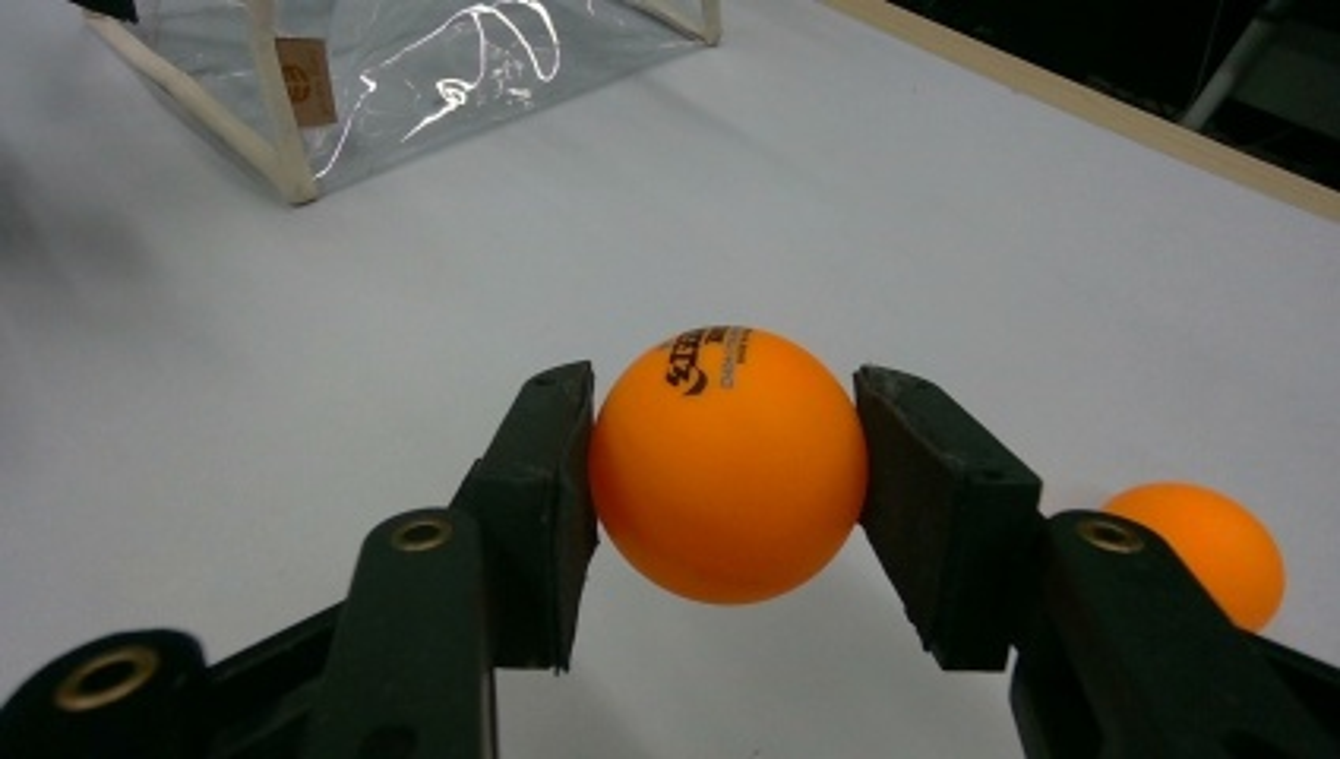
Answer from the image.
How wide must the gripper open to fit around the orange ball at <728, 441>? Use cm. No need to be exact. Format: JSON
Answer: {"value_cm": 3}
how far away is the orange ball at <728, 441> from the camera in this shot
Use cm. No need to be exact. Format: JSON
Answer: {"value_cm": 7}
